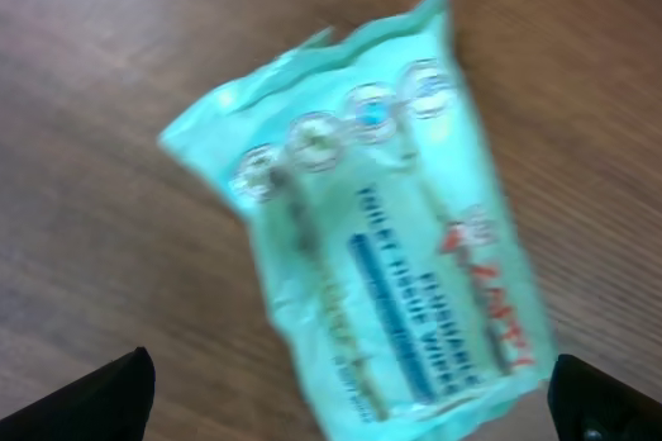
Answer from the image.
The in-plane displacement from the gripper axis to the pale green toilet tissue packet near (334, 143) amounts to 0.4 cm left and 4.7 cm up.
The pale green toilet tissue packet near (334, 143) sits 5.5 cm from the gripper's fingertips.
